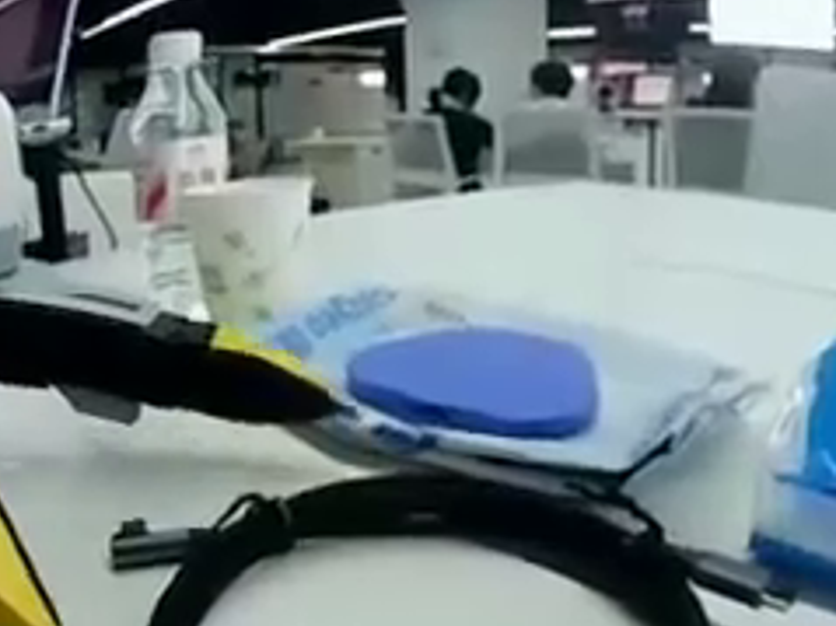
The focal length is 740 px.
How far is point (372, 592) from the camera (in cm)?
17.2
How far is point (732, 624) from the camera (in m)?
0.164
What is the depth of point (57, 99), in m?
0.632
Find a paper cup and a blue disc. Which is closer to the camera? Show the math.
Paper cup: pixel (243, 225), depth ≈ 35.7 cm
Blue disc: pixel (491, 382), depth ≈ 26.5 cm
Comparison: 26.5 < 35.7
Closer to the camera: blue disc
